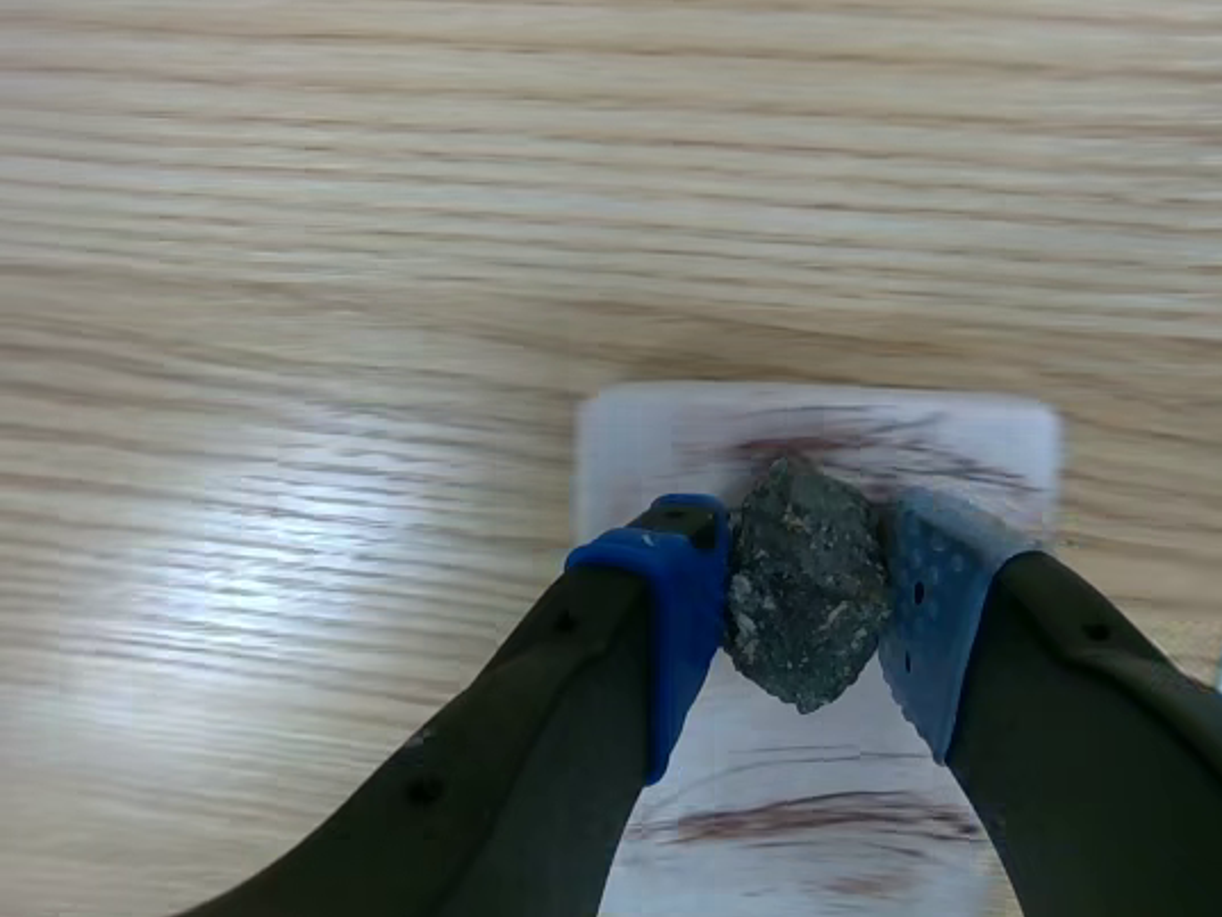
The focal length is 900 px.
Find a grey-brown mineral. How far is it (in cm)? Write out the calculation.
Location: (802, 563)
Endpoints: (729, 580), (889, 589)
Apparent span = √((889 - 729)² + (589 - 580)²) = 160 px
Actual span ≈ 2.3 cm
Distance = focal length · actual span / apparent span = 900 · 2.3 / 160 = 12.9 cm
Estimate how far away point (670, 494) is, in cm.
12.2
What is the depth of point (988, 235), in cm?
11.6
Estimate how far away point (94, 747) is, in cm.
18.1
